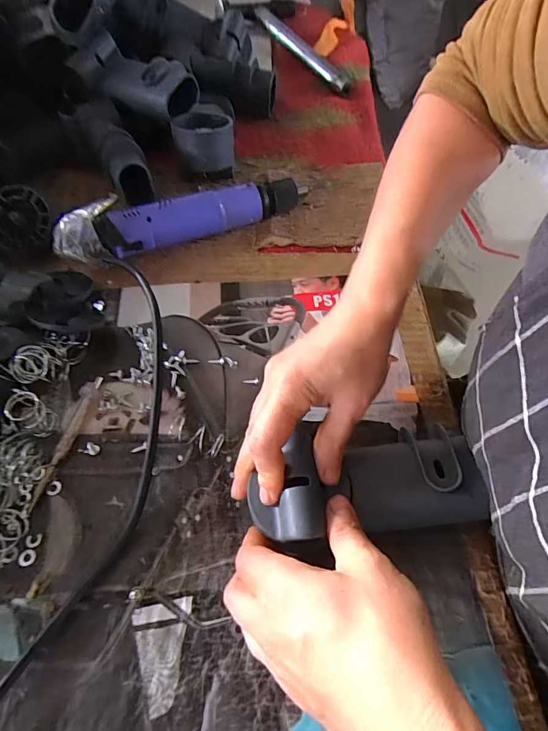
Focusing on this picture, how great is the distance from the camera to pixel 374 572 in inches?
7.54

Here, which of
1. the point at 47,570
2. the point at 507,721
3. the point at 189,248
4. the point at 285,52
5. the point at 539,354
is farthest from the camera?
the point at 285,52

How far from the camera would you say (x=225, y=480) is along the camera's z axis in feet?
0.98

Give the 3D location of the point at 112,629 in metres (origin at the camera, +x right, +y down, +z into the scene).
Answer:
(-0.098, 0.159, 0.245)

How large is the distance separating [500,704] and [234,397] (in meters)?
0.25

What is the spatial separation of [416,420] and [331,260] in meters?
0.18

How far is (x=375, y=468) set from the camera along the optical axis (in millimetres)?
271

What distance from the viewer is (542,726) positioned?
222 mm

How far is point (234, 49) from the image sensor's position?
539 millimetres

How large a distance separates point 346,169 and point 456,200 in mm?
244

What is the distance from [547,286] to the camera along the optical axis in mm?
182

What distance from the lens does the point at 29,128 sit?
45.9 cm

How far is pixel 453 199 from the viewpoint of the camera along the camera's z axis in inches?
11.00

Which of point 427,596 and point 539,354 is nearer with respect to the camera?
point 539,354

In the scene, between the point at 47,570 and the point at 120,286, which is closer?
the point at 47,570

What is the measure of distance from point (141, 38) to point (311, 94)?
0.23 metres

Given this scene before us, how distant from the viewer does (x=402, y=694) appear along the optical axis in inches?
5.96

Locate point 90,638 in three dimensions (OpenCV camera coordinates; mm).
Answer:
(-110, 163, 242)

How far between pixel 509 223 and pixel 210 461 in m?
0.71

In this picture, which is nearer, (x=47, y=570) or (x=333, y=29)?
(x=47, y=570)

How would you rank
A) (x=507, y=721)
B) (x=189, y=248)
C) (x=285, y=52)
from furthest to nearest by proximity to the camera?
(x=285, y=52) → (x=189, y=248) → (x=507, y=721)

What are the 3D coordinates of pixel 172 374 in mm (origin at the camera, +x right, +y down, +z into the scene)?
(-84, 7, 334)

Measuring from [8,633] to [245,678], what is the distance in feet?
0.48
